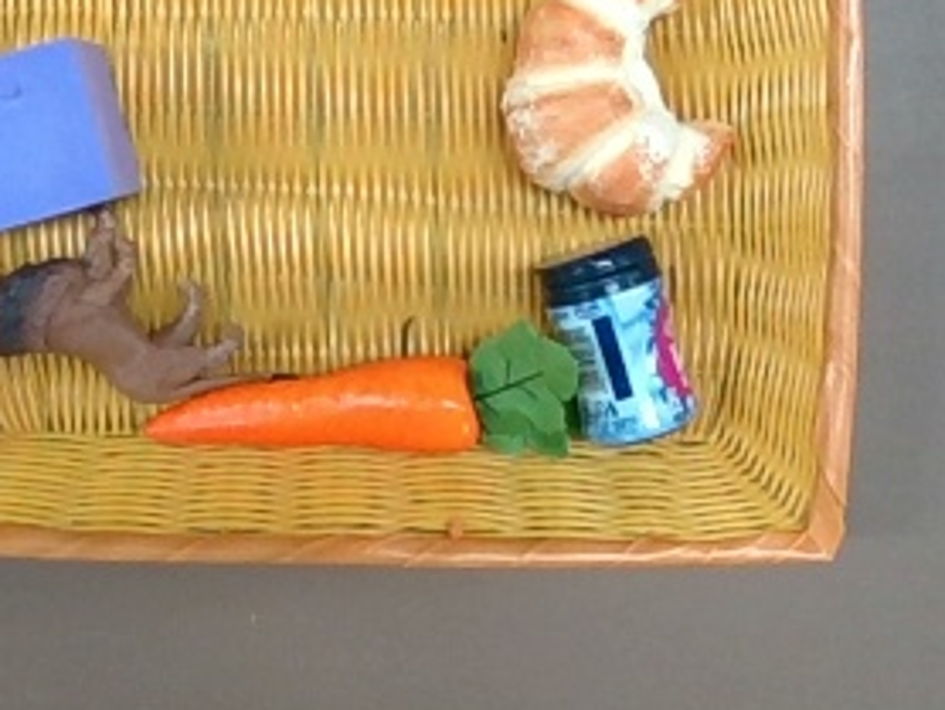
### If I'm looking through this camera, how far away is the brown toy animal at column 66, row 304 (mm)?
533mm

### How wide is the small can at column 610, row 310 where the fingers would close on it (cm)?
3.9cm

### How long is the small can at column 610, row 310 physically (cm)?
7.6cm

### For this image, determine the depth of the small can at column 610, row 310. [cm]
51.0cm

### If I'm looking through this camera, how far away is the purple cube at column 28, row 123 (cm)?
49.0cm

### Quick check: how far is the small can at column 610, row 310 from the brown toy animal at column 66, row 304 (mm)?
219mm

